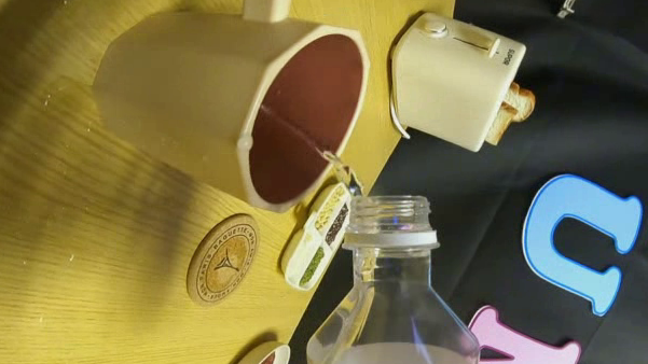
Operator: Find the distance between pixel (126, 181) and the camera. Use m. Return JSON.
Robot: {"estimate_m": 0.165}
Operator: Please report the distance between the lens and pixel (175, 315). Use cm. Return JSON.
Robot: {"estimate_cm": 24.0}
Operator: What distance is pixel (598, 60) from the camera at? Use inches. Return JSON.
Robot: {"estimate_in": 31.1}
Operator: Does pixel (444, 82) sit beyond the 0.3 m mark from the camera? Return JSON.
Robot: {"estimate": true}
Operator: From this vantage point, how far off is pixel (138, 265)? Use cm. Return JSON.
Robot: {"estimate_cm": 19.1}
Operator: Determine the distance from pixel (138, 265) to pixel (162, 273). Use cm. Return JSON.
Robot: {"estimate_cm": 2.7}
